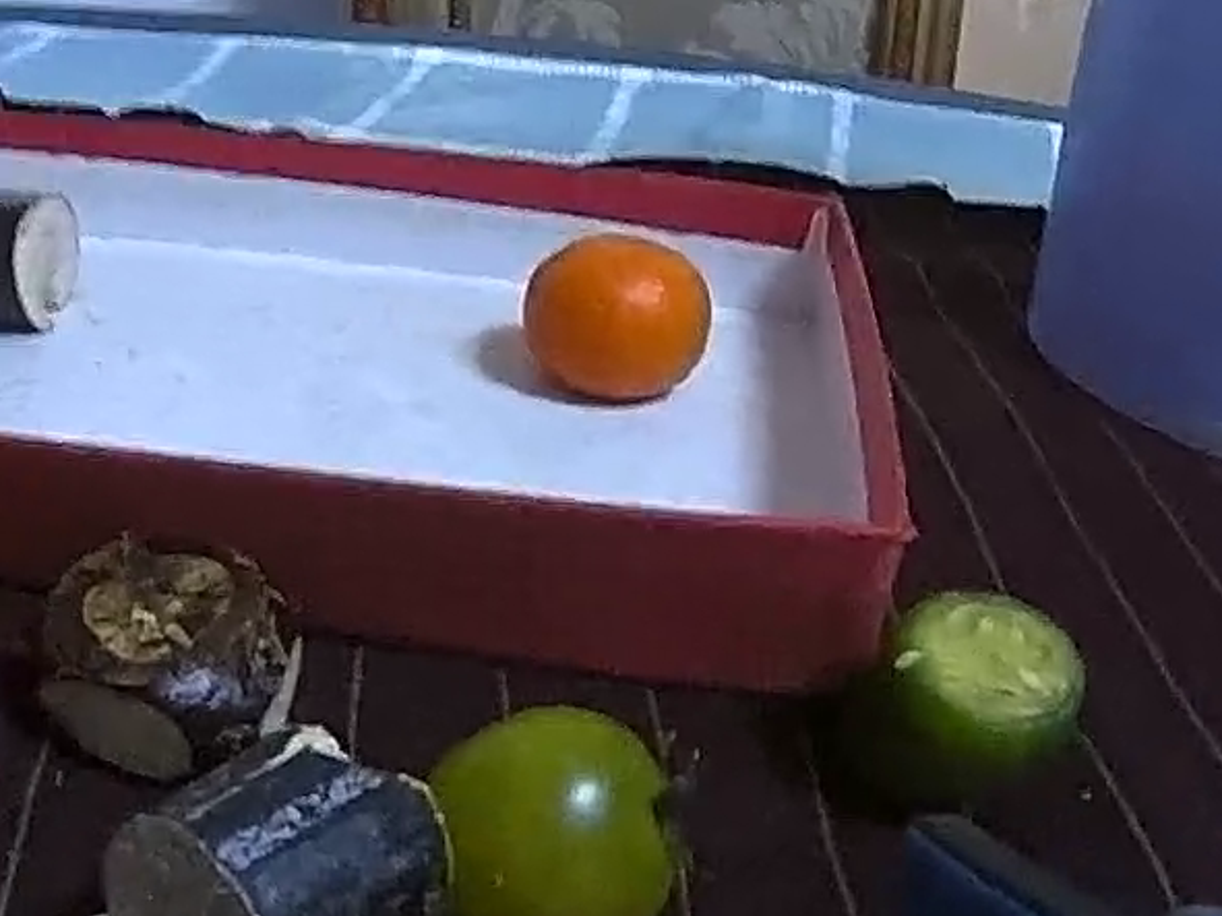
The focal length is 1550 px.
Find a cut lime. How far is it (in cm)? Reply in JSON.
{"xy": [962, 693], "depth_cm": 21.1}
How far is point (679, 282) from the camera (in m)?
0.337
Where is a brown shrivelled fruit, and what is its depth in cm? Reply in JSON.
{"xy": [162, 644], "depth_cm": 22.5}
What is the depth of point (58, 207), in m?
0.376
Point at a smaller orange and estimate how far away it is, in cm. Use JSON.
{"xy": [615, 319], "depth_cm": 33.3}
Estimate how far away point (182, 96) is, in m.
0.612
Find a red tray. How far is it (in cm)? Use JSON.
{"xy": [112, 497], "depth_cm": 24.9}
